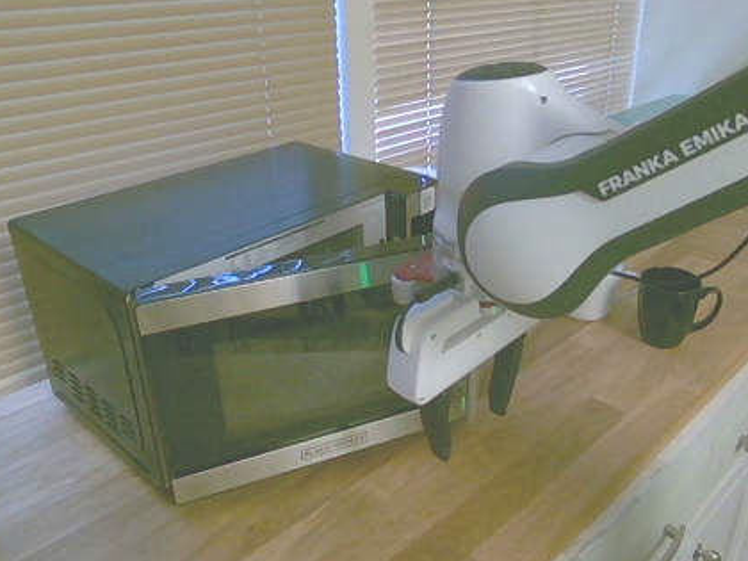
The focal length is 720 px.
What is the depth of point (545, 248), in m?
0.41
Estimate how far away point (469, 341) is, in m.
0.59
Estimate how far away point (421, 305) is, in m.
0.54
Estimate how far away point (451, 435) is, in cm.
63.6
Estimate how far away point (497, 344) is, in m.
0.63
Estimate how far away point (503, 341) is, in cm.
63.3
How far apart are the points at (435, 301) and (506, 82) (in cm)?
17.5
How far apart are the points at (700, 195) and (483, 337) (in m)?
0.27
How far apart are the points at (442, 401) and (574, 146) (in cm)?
24.9
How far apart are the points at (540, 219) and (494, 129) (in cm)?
11.9
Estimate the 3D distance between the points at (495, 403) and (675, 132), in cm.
40.9
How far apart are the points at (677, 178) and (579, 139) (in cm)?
13.0
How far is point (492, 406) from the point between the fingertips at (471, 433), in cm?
4.1
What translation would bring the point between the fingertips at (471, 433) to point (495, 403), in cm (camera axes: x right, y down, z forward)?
2.7, -2.5, 2.1
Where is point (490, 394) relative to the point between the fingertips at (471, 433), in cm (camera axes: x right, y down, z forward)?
2.1, -3.3, 2.2
